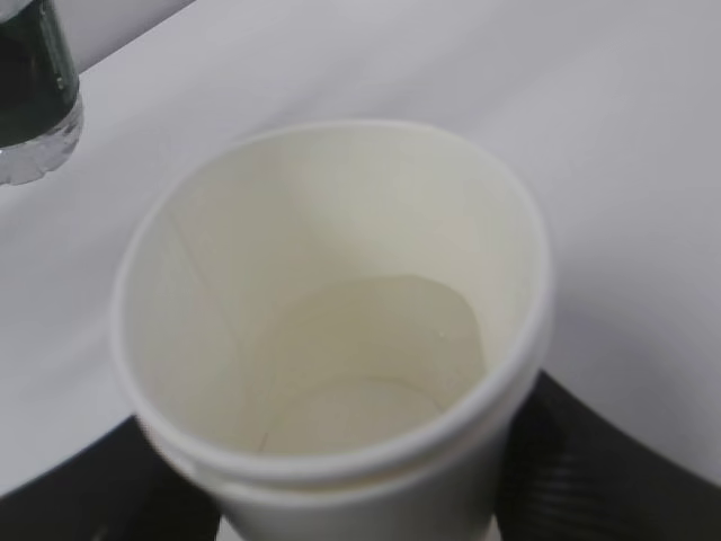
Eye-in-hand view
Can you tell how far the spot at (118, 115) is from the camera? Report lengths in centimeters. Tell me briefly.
The camera is separated from the spot at (118, 115) by 49.5cm.
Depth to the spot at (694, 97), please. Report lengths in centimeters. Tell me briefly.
The estimated depth of the spot at (694, 97) from the camera is 23.8cm.
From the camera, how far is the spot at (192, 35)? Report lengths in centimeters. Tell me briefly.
The range from the camera to the spot at (192, 35) is 58.4cm.
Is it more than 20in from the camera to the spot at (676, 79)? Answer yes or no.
no
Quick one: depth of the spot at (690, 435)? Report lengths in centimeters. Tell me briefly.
The distance from the camera to the spot at (690, 435) is 14.8cm.
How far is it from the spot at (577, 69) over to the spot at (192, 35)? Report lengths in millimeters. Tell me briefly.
The 3D distance between the spot at (577, 69) and the spot at (192, 35) comes to 437mm.
